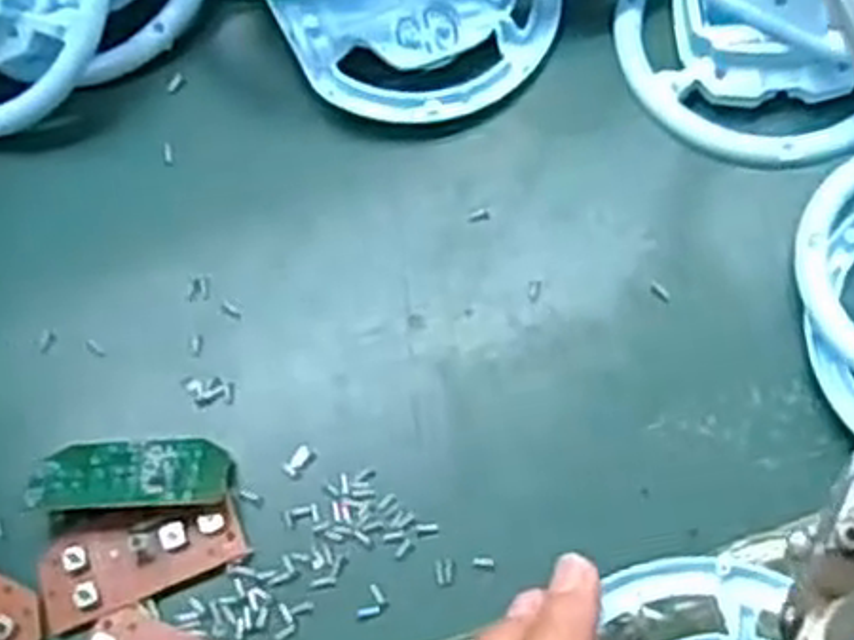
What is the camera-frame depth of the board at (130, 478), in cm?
39.7
